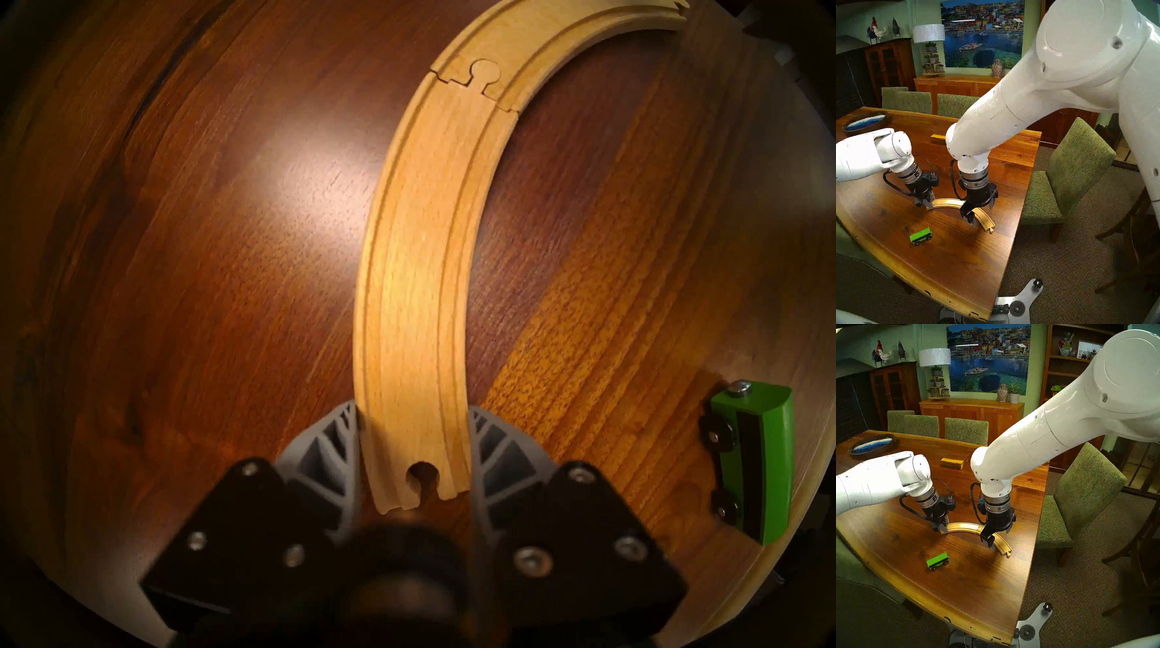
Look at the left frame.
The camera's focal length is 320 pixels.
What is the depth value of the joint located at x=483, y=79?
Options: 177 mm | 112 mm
112 mm
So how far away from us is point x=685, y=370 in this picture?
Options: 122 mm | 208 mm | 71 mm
122 mm
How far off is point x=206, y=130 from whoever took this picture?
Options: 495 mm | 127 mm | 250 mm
127 mm
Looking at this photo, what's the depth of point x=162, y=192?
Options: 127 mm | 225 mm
127 mm
